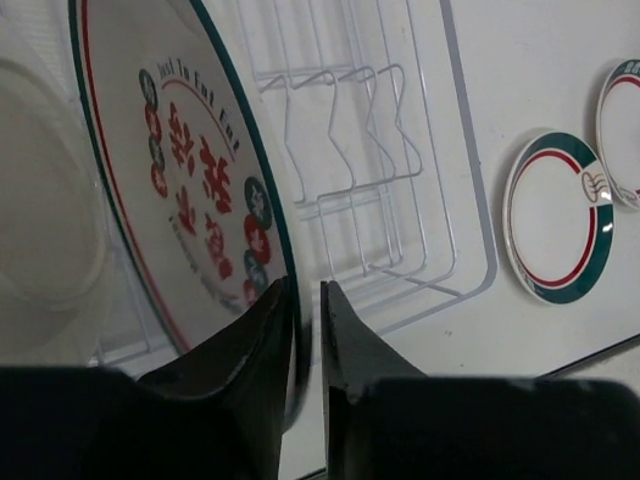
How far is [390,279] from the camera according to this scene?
44.6cm

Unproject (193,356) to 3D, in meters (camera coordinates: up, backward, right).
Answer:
(-0.021, -0.086, -0.023)

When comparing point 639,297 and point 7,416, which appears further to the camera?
point 639,297

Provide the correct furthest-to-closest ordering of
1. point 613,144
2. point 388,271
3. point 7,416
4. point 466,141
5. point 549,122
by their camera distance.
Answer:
point 613,144
point 549,122
point 466,141
point 388,271
point 7,416

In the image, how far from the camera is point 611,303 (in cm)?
62.1

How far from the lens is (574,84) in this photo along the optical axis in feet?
1.90

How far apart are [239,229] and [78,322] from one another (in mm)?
114

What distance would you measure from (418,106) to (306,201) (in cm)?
15.6

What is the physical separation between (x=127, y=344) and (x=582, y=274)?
0.52m

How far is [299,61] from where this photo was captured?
0.40 metres

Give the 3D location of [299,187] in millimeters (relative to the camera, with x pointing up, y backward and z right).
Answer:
(44, -398, -17)

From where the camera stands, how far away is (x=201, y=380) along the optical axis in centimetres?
7.3

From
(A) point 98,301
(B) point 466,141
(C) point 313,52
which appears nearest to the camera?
(A) point 98,301

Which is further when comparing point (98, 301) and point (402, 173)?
point (402, 173)

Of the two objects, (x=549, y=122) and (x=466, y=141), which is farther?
(x=549, y=122)

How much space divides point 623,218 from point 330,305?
658 mm

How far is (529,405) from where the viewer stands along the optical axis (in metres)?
0.03

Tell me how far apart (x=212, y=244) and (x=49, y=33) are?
0.22 m

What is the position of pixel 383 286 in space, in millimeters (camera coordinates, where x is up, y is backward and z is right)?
(-43, -442, 59)

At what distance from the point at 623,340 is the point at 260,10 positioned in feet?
2.02

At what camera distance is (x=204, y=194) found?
0.18 metres

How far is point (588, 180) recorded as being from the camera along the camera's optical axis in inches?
22.82

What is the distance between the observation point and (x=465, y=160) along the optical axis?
1.611 feet
